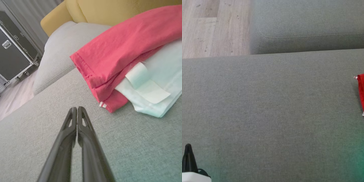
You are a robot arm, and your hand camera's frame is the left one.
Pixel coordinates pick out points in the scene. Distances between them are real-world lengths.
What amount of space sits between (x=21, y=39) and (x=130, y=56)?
122.19 inches

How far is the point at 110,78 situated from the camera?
0.18 metres

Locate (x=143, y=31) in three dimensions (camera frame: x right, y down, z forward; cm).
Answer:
(7.2, -8.3, 18.9)

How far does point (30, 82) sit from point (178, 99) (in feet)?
7.31

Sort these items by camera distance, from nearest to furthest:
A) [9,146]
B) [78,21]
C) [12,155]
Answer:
[12,155] < [9,146] < [78,21]

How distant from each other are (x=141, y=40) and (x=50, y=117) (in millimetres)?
210

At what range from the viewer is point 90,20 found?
1283mm

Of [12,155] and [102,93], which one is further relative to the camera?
[12,155]

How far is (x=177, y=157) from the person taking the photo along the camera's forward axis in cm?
12.0

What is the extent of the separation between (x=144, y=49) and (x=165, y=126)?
96 mm

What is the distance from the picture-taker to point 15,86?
2.51 metres

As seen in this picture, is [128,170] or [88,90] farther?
[88,90]

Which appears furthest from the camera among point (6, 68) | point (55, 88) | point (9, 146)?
point (6, 68)

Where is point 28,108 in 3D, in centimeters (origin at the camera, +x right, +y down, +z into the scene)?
(-18.7, 5.1, 35.3)

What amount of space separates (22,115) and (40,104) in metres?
0.07

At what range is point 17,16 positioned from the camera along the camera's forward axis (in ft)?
9.64

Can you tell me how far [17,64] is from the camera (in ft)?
7.85

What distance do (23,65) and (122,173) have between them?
2.77 meters

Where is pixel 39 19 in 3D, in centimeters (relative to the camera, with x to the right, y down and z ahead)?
(-129.6, -177.7, 308.4)

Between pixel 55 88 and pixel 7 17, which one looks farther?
pixel 7 17

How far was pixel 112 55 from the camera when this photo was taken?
20.7cm

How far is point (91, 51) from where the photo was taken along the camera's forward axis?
0.23 m

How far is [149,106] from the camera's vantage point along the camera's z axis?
15.9 centimetres
